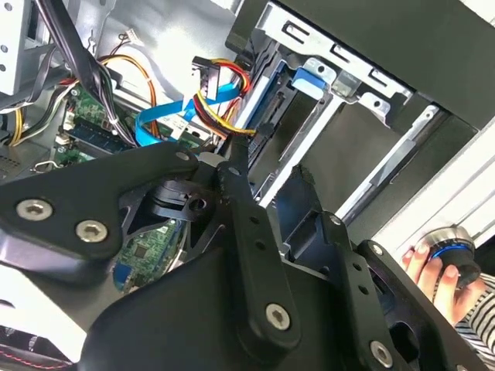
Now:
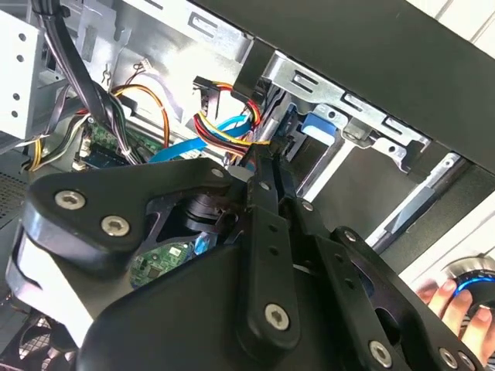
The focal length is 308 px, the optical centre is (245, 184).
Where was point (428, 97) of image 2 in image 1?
[411, 47]
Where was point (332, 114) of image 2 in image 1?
[322, 68]
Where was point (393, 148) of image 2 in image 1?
[378, 103]
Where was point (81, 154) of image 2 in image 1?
[65, 128]
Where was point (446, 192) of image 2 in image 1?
[426, 143]
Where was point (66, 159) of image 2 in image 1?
[48, 134]
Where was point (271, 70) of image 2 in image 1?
[265, 21]
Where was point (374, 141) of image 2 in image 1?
[360, 98]
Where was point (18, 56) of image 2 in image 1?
[7, 5]
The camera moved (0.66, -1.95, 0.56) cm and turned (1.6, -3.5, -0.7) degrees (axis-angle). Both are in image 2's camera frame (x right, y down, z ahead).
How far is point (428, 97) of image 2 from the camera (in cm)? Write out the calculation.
In image 1: (411, 47)
Lens distortion: small
With the camera's turn undone = (411, 47) rotated by (-1.6, 3.5, 0.7) degrees = (436, 55)
Disparity in y = 55 - 97 = -42 px
Pixels from centre = 55 - 184 = -129 px
Depth = (focal length * move down - pixels from centre * move ahead) / disparity = (308 * (-1.95) - (-129) * 0.56) / (-42) = (-600.6 - (-72.24)) / (-42) = -528.36 / (-42) = 12.6 cm
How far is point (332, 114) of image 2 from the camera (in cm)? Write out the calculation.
In image 1: (322, 68)
Lens distortion: small
With the camera's turn undone = (322, 68) rotated by (-1.6, 3.5, 0.7) degrees = (343, 77)
Disparity in y = 77 - 114 = -37 px
Pixels from centre = 77 - 184 = -107 px
Depth = (focal length * move down - pixels from centre * move ahead) / disparity = (308 * (-1.95) - (-107) * 0.56) / (-37) = (-600.6 - (-59.92)) / (-37) = -540.68 / (-37) = 14.6 cm
